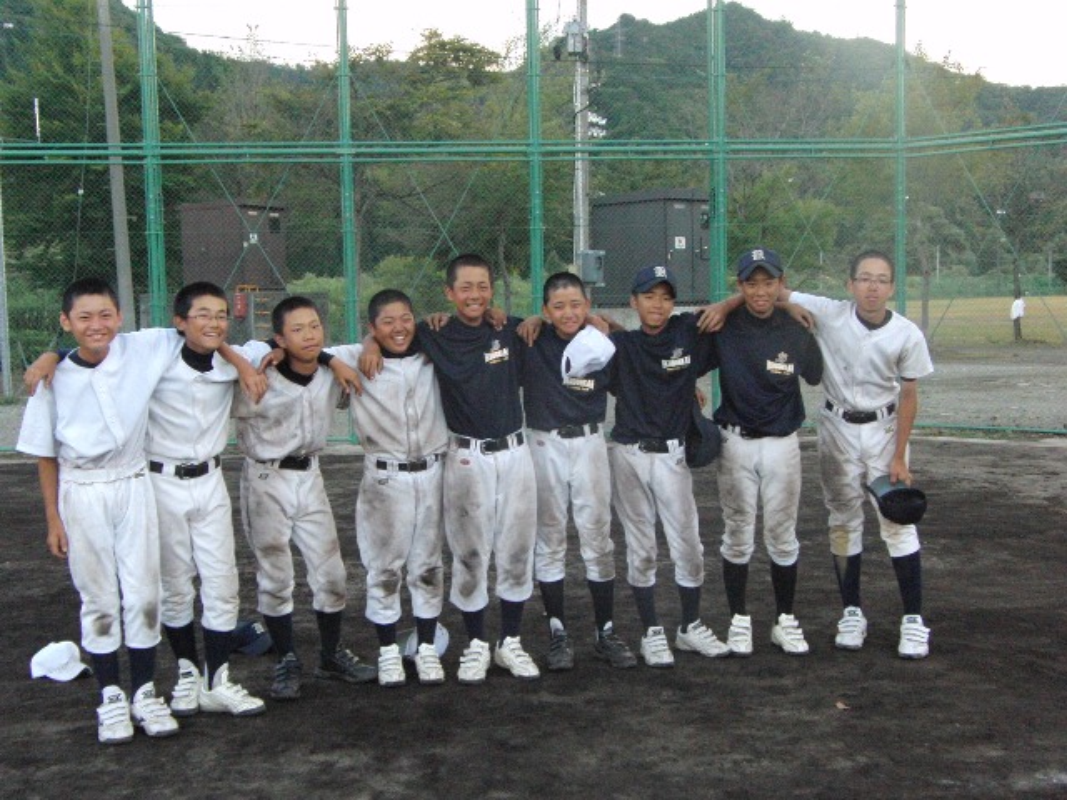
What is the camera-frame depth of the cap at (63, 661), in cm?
555.6
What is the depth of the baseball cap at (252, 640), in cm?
589.4
